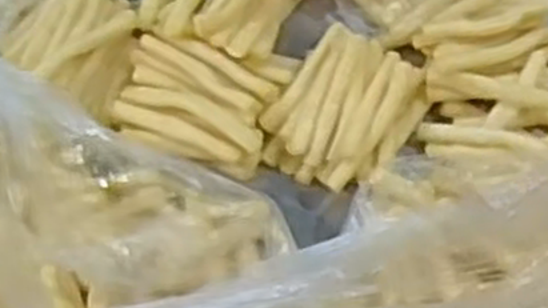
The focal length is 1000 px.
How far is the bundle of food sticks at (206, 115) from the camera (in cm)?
69.2
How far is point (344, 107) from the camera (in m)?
0.676
